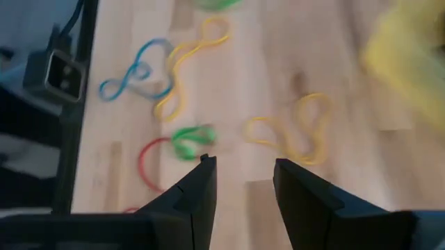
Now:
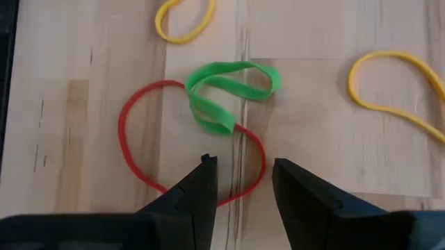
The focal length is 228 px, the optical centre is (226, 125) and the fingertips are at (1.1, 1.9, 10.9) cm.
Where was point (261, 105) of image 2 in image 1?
[207, 145]
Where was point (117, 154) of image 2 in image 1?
[138, 176]
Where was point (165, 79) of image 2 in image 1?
[161, 136]
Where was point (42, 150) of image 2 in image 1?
[97, 177]
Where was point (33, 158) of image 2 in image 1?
[92, 181]
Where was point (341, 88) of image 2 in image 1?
[241, 135]
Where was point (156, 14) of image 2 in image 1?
[155, 107]
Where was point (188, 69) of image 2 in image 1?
[172, 131]
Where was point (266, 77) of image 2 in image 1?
[209, 132]
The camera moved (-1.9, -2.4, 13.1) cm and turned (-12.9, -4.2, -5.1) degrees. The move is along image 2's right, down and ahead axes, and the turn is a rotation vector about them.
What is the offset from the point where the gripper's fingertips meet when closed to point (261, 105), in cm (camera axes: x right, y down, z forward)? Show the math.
Same point in image 1: (207, 145)
Lens distortion: small
With the camera's turn undone = (207, 145) rotated by (12.9, 4.2, 5.1) degrees = (224, 92)
Shift in x = 224 - 261 = -37 px
Pixels from centre = 224 - 226 = -2 px
Depth = (focal length · move right - pixels from centre · move ahead) / shift = (228 · (-1.9) - (-2) · 13.1) / (-37) = (-433.2 - (-26.2)) / (-37) = -407 / (-37) = 11.0 cm
Right of the camera = (x - centre x) · depth / focal length = (261 - 226) · 11.0 / 228 = 1.7 cm
Down from the camera = (y - centre y) · depth / focal length = (105 - 125) · 11.0 / 228 = -1.0 cm
Offset = (right, down, depth) - fingertips = (1.7, -1.0, 11.0) - (1.1, 1.9, 10.9) = (0.6, -2.9, 0.1) cm
Between the fingers? no
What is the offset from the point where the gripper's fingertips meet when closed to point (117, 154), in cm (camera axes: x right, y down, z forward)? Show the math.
Same point in image 1: (138, 176)
Lens distortion: small
With the camera's turn undone = (138, 176) rotated by (12.9, 4.2, 5.1) degrees = (157, 116)
Shift in x = 157 - 117 = 40 px
Pixels from centre = 157 - 226 = -69 px
Depth = (focal length · move right - pixels from centre · move ahead) / shift = (228 · (-1.9) - (-69) · 13.1) / 40 = (-433.2 - (-903.9)) / 40 = 470.7 / 40 = 11.8 cm
Right of the camera = (x - centre x) · depth / focal length = (117 - 226) · 11.8 / 228 = -5.6 cm
Down from the camera = (y - centre y) · depth / focal length = (154 - 125) · 11.8 / 228 = 1.5 cm
Offset = (right, down, depth) - fingertips = (-5.6, 1.5, 11.8) - (1.1, 1.9, 10.9) = (-6.7, -0.4, 0.9) cm
Between the fingers? no
